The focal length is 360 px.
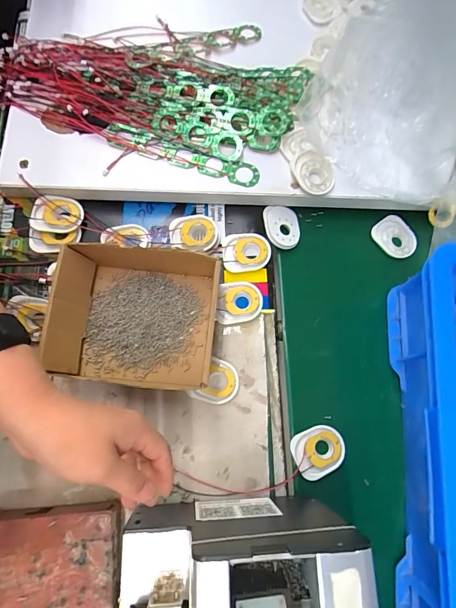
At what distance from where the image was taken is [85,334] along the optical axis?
0.397m

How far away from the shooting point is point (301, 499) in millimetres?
373

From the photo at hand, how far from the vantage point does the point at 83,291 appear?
1.318 ft

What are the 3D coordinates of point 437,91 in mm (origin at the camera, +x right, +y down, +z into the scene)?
(268, -273, 461)

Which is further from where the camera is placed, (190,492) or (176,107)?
(176,107)

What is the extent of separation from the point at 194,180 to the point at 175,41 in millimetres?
206

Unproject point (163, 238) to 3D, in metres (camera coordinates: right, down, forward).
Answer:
(-0.080, -0.081, 0.445)

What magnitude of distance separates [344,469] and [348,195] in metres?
0.318

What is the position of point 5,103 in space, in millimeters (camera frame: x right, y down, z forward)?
(-285, -257, 462)

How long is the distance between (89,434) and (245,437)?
0.642ft

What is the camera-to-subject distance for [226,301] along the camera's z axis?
42.0cm

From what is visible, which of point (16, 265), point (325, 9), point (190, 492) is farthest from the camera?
point (325, 9)

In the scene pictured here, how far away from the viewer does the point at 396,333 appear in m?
0.428

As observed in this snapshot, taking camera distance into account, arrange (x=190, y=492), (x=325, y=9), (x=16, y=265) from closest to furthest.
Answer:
(x=190, y=492) < (x=16, y=265) < (x=325, y=9)

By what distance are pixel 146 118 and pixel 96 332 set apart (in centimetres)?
26.8

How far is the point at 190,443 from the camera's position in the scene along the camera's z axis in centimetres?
38.9

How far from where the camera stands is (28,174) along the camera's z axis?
430 mm

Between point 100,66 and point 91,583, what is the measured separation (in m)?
0.565

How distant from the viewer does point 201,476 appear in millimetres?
380

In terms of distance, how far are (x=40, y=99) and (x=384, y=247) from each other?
478 mm

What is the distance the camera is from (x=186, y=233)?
43.2cm

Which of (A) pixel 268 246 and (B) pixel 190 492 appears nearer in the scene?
(B) pixel 190 492

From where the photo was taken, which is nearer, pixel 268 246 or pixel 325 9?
pixel 268 246
